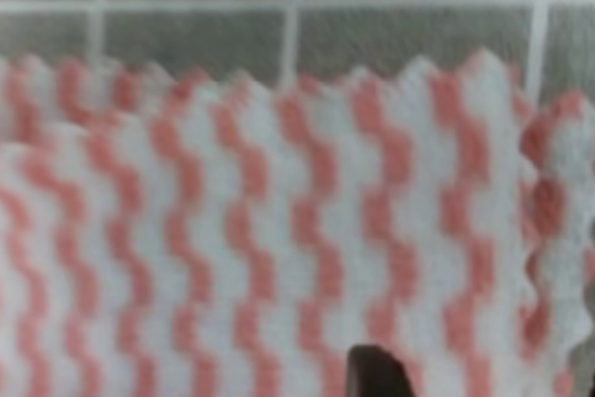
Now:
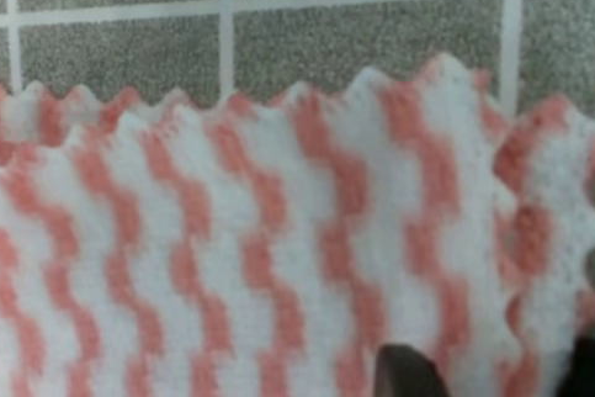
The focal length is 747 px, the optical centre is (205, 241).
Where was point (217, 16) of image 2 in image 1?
[284, 10]
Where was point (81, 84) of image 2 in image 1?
[154, 62]
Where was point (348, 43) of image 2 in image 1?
[398, 37]
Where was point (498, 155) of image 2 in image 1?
[523, 136]
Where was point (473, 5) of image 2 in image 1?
[507, 11]
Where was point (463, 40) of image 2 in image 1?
[498, 39]
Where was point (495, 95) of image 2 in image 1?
[522, 86]
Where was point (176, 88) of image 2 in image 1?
[241, 68]
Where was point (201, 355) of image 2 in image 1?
[245, 303]
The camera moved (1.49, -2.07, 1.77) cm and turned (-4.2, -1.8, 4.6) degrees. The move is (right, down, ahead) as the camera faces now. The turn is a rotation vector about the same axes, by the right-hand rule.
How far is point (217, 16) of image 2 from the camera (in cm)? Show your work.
Match in image 1: (284, 10)
Lens distortion: small
Without the rotation = (284, 10) rotated by (4.2, 1.8, -4.6) degrees = (289, -59)
Disparity in y = -59 - 16 = -75 px
Pixels from centre = -59 - 241 = -300 px
Depth = (focal length * move down - pixels from centre * move ahead) / disparity = (747 * (-2.07) - (-300) * 1.77) / (-75) = (-1546.29 - (-531)) / (-75) = -1015.29 / (-75) = 13.5 cm
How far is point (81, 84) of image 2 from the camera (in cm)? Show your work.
Match in image 1: (154, 62)
Lens distortion: small
Without the rotation = (154, 62) rotated by (4.2, 1.8, -4.6) degrees = (160, 7)
Disparity in x = 160 - 81 = 79 px
Pixels from centre = 160 - 205 = -45 px
Depth = (focal length * move right - pixels from centre * move ahead) / disparity = (747 * 1.49 - (-45) * 1.77) / 79 = (1113.03 - (-79.65)) / 79 = 1192.68 / 79 = 15.1 cm
